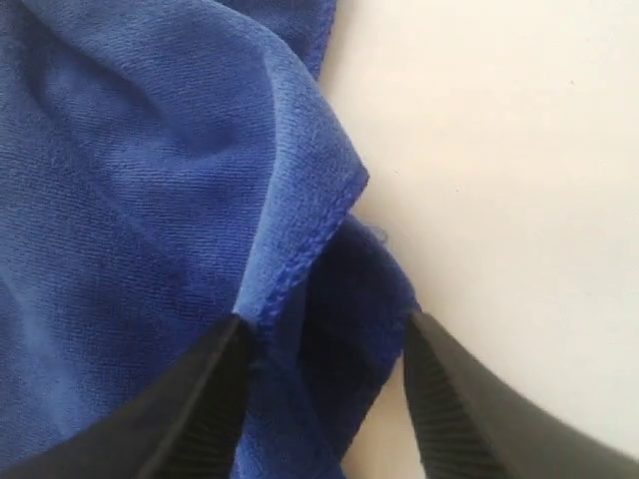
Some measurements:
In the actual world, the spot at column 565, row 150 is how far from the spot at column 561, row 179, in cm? 0.9
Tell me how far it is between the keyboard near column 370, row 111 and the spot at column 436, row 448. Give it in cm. not in the image
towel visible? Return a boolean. true
